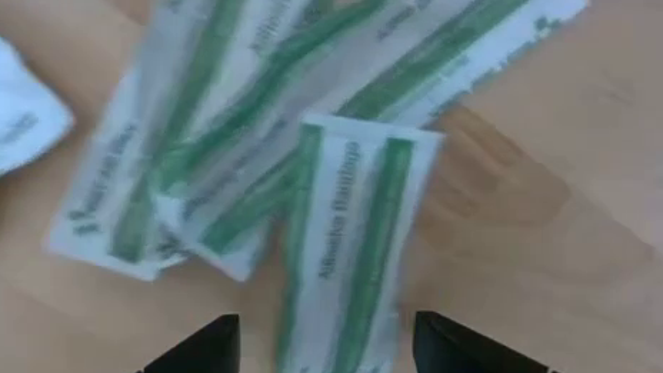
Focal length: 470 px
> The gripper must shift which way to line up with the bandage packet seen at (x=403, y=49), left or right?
right
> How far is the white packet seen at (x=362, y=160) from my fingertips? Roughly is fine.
0.04 meters
